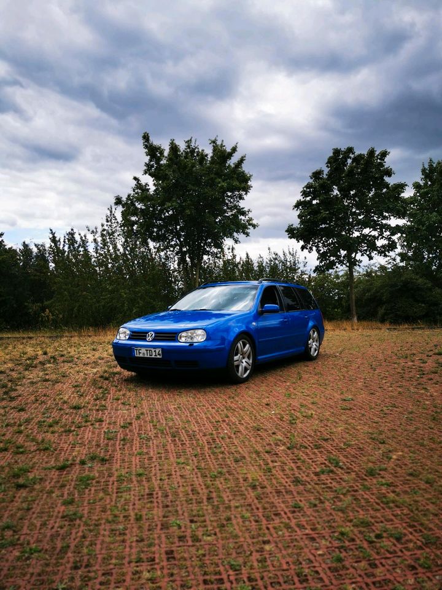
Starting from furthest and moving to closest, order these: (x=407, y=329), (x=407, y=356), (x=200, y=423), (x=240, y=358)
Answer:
(x=407, y=329)
(x=407, y=356)
(x=240, y=358)
(x=200, y=423)

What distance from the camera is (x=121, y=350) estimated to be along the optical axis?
6895 millimetres

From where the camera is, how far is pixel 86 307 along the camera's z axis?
676 inches

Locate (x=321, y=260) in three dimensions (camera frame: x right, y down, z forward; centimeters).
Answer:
(543, -183, 2391)

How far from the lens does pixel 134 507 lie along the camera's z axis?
9.71 feet

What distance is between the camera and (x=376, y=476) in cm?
343

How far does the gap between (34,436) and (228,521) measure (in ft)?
8.05

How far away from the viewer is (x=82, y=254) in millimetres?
17688

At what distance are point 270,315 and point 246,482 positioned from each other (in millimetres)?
4654

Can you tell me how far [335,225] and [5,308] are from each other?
1762cm

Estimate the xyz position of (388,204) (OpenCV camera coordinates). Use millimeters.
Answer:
(8484, -4575, 22484)

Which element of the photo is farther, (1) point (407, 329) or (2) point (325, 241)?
(2) point (325, 241)

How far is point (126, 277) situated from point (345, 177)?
514 inches

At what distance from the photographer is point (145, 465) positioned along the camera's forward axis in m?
3.66

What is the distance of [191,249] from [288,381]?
743 inches

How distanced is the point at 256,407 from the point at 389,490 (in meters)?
2.39

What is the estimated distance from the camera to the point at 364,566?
2.33 metres

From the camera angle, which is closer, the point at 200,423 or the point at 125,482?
the point at 125,482

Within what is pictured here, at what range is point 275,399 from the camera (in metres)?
5.89

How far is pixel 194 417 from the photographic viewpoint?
5.02m

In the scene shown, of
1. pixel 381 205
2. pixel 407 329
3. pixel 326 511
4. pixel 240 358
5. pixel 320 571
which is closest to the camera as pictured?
pixel 320 571

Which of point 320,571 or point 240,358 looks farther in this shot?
point 240,358

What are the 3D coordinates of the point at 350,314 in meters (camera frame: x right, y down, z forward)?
(6.84, 1.06, 23.56)
